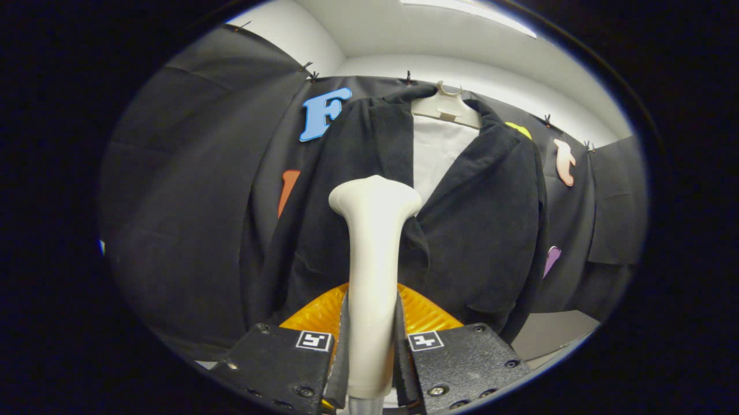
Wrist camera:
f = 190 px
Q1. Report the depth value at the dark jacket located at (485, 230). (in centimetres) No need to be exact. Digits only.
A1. 21

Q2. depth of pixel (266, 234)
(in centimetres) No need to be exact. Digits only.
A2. 71

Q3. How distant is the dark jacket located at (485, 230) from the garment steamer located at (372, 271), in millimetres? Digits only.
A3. 176

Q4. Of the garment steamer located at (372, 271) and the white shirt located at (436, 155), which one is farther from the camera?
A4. white shirt

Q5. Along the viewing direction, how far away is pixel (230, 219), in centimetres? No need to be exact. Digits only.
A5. 60

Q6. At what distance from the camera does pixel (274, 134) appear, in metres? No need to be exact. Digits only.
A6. 0.75

